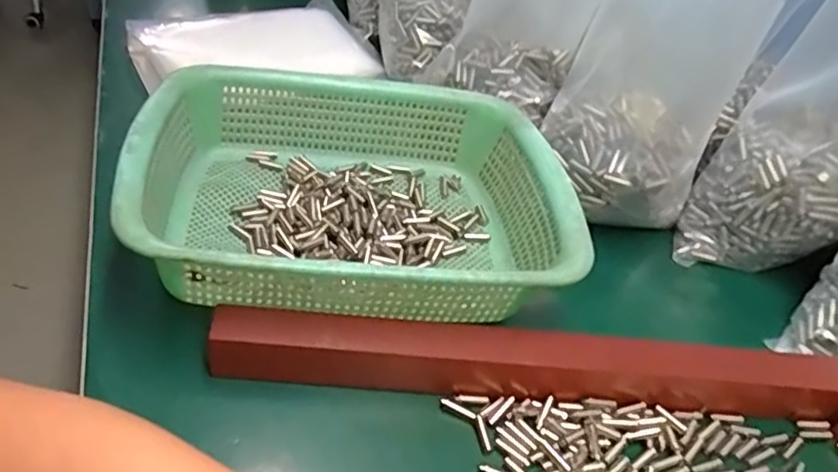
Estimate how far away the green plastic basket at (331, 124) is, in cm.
43.2
